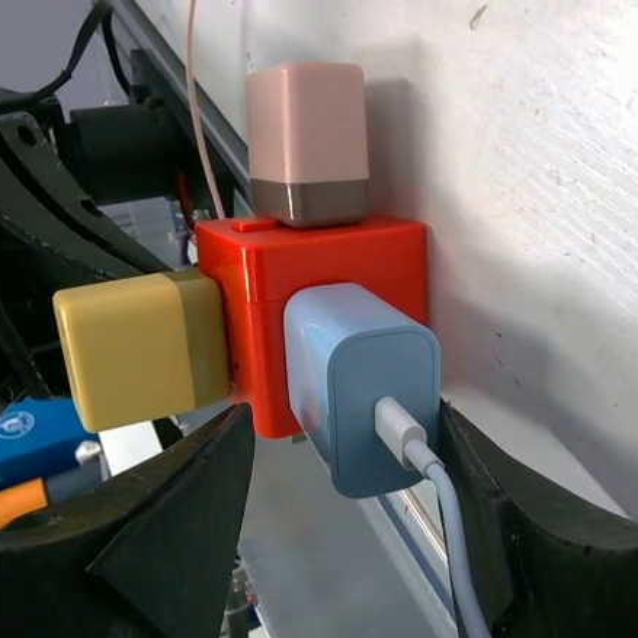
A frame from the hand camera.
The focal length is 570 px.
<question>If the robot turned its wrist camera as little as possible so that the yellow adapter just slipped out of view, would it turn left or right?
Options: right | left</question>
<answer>right</answer>
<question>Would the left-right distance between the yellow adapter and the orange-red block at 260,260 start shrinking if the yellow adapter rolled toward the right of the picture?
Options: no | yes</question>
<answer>yes</answer>
